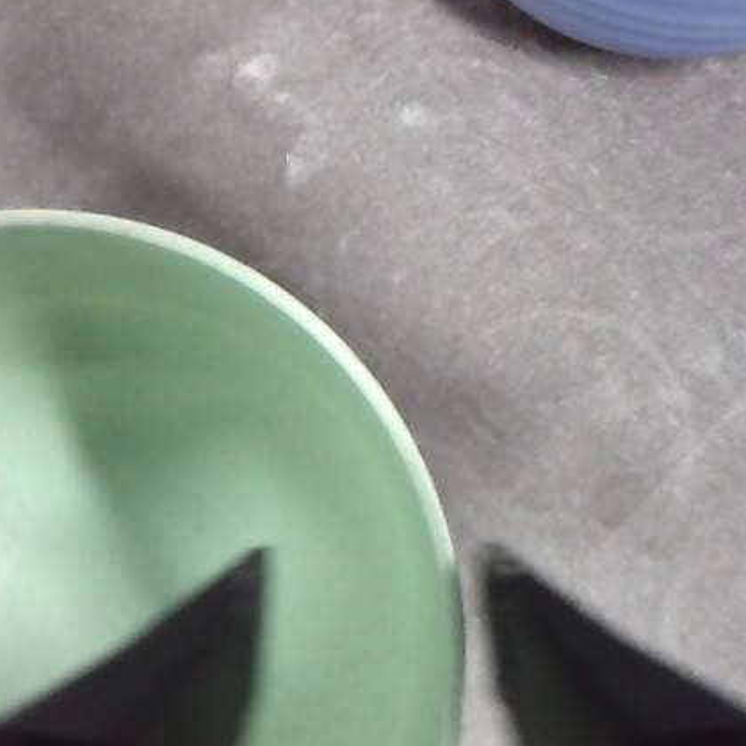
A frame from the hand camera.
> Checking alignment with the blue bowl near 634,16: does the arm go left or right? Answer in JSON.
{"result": "right"}
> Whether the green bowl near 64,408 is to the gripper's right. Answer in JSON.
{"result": false}
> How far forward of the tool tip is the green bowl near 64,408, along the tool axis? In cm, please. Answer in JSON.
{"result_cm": 7.0}
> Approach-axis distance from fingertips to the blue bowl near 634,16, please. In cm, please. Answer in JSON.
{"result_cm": 9.2}
